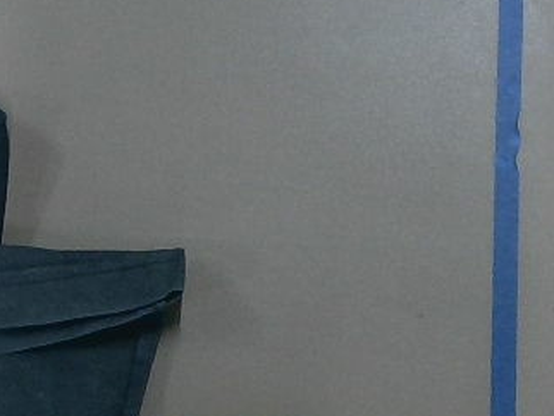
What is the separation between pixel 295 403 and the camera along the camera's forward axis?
12.36 inches

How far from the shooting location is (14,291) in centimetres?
31.6

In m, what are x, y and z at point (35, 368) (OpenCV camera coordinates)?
(-0.096, 0.064, 0.313)

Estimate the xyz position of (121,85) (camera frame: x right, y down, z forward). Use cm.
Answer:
(-6.6, -5.2, 34.5)

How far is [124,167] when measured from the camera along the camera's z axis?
1.112ft

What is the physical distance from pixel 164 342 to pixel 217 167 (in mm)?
76

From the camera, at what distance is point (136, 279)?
0.32m

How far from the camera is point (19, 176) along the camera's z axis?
1.123 ft

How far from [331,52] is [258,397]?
0.482 feet

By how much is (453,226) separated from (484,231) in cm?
1.3

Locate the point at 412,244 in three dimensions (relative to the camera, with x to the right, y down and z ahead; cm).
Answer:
(5.5, 1.5, 32.2)

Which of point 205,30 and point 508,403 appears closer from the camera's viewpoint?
point 508,403

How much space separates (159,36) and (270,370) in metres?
0.15

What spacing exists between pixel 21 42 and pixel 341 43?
138 mm

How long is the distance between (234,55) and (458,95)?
0.10 m

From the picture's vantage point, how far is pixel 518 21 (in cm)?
33.7

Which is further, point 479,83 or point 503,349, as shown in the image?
point 479,83

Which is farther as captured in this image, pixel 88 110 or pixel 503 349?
pixel 88 110

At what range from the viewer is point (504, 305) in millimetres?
315

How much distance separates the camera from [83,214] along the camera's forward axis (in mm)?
337

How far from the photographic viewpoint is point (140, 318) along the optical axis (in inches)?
12.64
